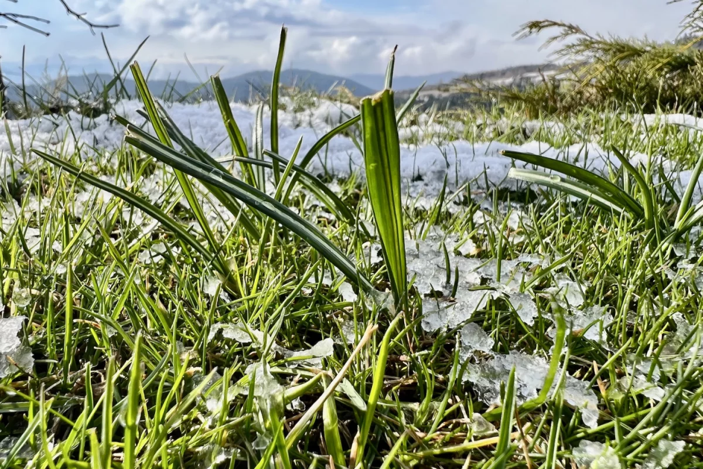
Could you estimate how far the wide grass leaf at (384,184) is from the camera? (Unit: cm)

28.0 cm

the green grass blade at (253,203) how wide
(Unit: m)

0.009 m

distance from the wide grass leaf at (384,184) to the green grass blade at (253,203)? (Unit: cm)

7.6 cm

